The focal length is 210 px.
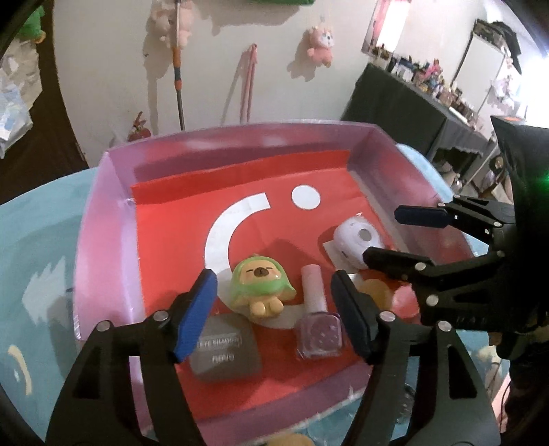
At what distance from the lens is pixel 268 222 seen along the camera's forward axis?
0.21 meters

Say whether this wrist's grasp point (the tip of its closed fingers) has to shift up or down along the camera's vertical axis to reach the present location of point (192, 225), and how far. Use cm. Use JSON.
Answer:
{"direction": "up", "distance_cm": 2.8}

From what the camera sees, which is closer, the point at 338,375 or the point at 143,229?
the point at 338,375

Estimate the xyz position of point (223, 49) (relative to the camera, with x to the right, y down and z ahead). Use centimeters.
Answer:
(-24.0, -83.8, 77.7)

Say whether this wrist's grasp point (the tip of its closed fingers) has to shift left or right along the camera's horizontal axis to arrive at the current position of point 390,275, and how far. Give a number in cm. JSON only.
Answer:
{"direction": "right", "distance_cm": 8.1}

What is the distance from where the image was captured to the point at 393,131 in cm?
103.3

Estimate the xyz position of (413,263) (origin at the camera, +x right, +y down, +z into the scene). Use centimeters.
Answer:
(9.2, 2.9, 11.3)

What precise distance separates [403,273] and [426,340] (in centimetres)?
6.7

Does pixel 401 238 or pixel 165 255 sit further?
pixel 401 238

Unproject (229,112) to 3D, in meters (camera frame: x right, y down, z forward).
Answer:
(-0.254, -0.625, 1.109)

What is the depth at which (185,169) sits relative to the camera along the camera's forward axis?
192 millimetres

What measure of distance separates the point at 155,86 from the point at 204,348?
1.17m

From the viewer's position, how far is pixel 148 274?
154 mm

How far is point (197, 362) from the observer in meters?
0.11

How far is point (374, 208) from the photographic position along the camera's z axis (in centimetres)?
24.4

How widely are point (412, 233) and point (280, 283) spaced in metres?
0.19

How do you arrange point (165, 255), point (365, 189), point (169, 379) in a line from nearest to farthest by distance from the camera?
point (169, 379) < point (165, 255) < point (365, 189)

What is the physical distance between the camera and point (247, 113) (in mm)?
1113

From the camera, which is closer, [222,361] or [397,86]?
[222,361]

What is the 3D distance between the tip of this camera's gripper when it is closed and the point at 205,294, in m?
0.05

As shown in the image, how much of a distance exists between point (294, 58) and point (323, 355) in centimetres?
127.9

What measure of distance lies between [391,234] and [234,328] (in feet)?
0.66

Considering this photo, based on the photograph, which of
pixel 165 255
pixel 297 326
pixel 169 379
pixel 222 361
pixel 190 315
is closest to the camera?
pixel 169 379

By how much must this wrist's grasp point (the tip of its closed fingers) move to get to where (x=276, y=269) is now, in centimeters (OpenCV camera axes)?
(0.3, 0.0, 1.2)

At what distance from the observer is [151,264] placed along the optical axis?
16.0 centimetres

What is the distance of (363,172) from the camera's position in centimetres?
27.8

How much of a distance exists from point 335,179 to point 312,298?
15.5 cm
